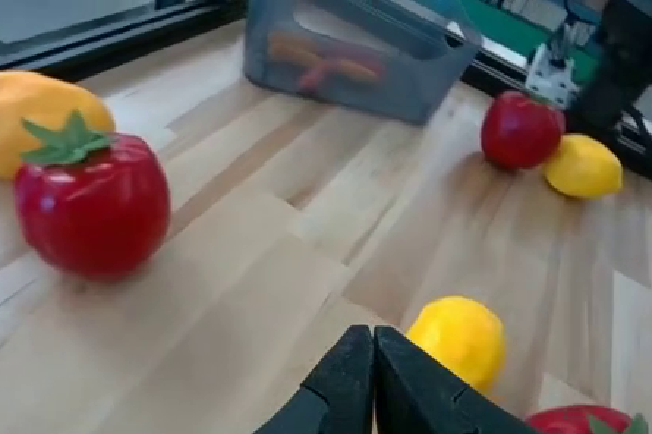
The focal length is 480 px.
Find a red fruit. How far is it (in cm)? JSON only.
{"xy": [523, 125], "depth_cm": 39.3}
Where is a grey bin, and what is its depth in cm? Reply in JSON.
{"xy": [369, 56], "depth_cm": 38.0}
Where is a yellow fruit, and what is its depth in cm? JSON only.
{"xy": [454, 330], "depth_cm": 22.2}
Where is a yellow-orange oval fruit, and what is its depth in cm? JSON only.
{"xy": [2, 97], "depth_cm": 22.2}
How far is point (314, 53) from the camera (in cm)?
37.6
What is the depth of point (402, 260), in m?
0.308
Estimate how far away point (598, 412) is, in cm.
19.1
